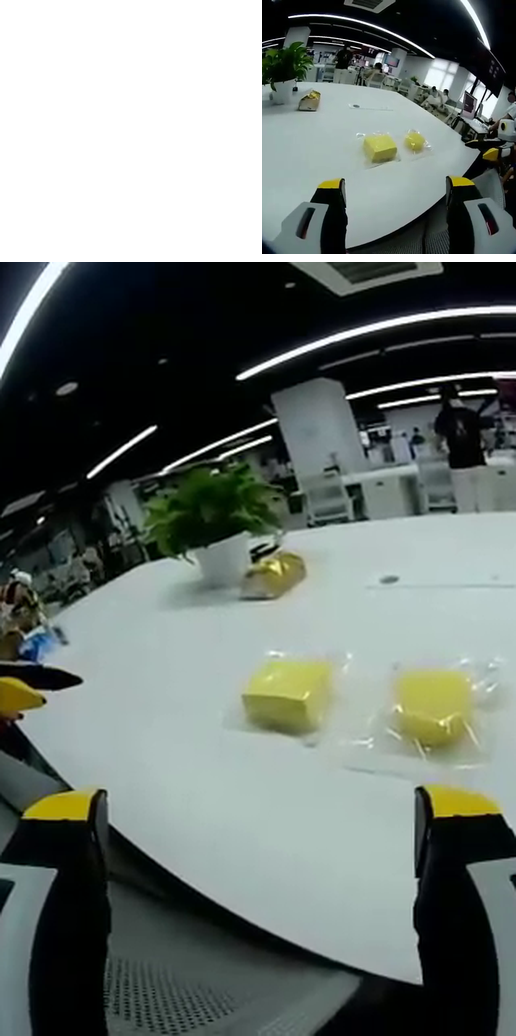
### Give me the depth of the squarer block near [379, 147]. Answer in mm.
323

### If I'm looking through this camera, how far away is the surface at [349, 133], in mm?
401

### Can you tell me which is farther away, the surface at [413, 178] or the rounder block near [415, 141]?
rounder block near [415, 141]

### Is the surface at [453, 88] less than 10000 millimeters away from where the picture was taken?
yes

